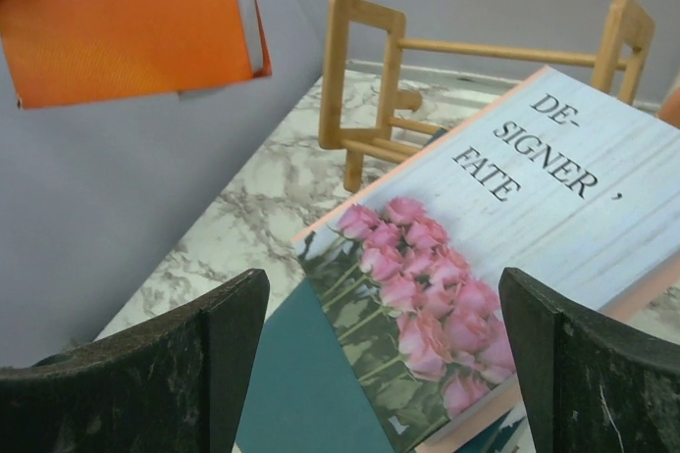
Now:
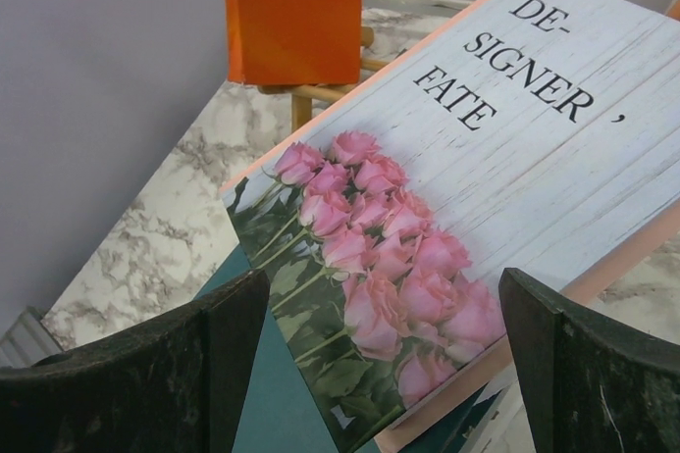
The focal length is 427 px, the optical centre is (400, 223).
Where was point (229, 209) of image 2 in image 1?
[300, 256]
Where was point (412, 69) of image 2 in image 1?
[451, 148]
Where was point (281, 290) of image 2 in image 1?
[345, 324]
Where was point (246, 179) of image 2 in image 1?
[314, 233]
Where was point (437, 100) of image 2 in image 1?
[472, 175]
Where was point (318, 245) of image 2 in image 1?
[376, 288]
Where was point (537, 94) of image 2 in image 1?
[553, 174]
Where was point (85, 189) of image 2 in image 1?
[136, 232]
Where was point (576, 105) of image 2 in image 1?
[584, 184]
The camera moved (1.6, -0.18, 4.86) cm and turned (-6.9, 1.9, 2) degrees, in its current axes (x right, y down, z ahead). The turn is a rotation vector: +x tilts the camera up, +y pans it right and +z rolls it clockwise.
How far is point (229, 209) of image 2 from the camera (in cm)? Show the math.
Match in image 1: (300, 256)
Lens distortion: small
Without the rotation = (300, 256) rotated by (6.9, -1.9, -2) degrees = (286, 208)
Shift in x = 286 - 229 = 57 px
Pixels from centre = 286 - 400 = -114 px
Depth = (focal length * move right - pixels from centre * move ahead) / shift = (427 * 1.6 - (-114) * 4.86) / 57 = (683.2 - (-554.04)) / 57 = 1237.24 / 57 = 21.7 cm
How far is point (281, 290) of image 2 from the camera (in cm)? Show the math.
Match in image 1: (345, 324)
Lens distortion: small
Without the rotation = (345, 324) rotated by (6.9, -1.9, -2) degrees = (334, 273)
Shift in x = 334 - 281 = 53 px
Pixels from centre = 334 - 400 = -66 px
Depth = (focal length * move right - pixels from centre * move ahead) / shift = (427 * 1.6 - (-66) * 4.86) / 53 = (683.2 - (-320.76)) / 53 = 1003.96 / 53 = 18.9 cm
